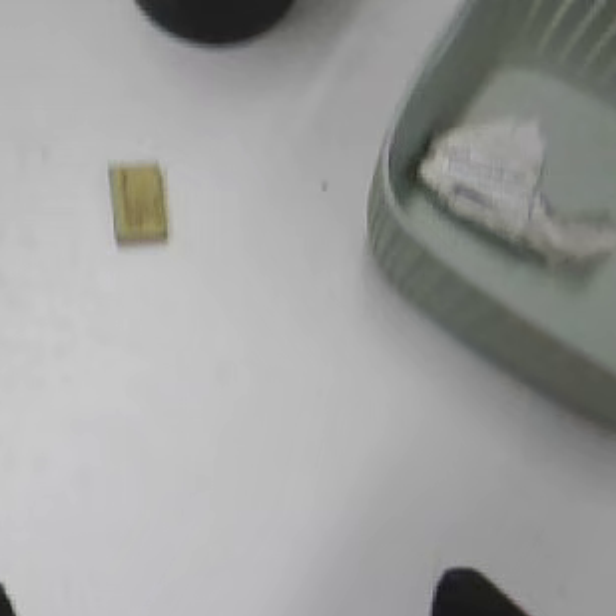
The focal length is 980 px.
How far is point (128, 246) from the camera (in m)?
0.414
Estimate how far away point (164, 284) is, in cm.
41.4
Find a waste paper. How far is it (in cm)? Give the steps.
Location: (515, 184)
Edge pixels: (459, 125), (563, 264)
Span in pixels = sqrt((563 - 459)**2 + (264 - 125)**2) = 174 px
Physical span ~ 7.3 cm
Distance from the camera = focal length * physical span / span in pixels = 980 * 7.3 / 174 = 41.1 cm
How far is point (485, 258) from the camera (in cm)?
42.0
